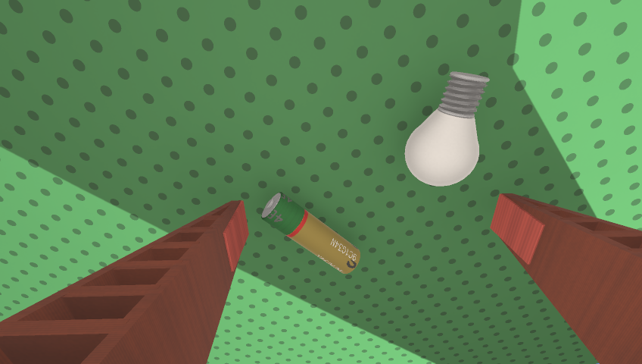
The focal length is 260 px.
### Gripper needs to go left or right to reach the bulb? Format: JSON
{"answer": "right"}

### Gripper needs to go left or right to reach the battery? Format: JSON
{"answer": "left"}

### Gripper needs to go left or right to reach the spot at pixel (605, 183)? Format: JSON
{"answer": "right"}

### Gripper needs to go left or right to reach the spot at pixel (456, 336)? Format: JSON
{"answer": "right"}

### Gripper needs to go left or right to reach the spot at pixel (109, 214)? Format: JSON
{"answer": "left"}

